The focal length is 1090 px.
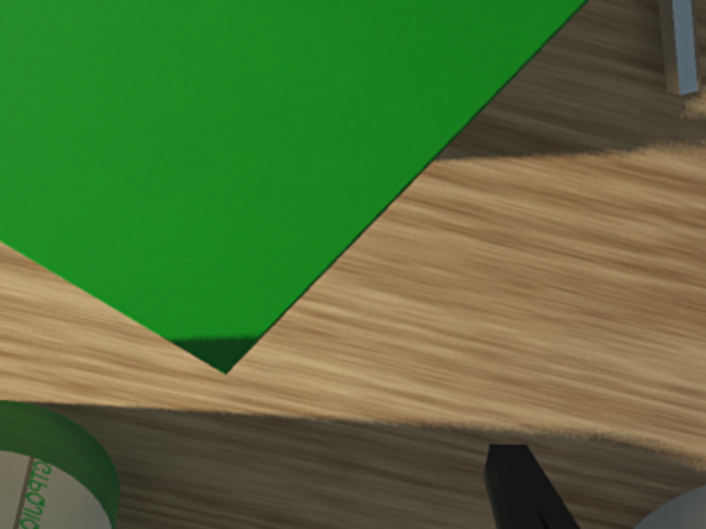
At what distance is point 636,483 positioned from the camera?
25.0 centimetres

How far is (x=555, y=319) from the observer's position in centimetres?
22.3

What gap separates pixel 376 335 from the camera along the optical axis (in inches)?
8.72

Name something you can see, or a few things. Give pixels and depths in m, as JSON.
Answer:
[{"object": "box", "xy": [204, 67], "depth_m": 0.123}]

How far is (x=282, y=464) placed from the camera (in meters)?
0.239

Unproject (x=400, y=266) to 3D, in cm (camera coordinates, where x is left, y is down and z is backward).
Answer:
(-0.9, 0.0, -21.3)

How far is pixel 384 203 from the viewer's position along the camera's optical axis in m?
0.135

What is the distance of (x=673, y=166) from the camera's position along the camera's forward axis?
0.674ft

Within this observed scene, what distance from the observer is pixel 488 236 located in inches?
8.29

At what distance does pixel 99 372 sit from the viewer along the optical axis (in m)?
0.221
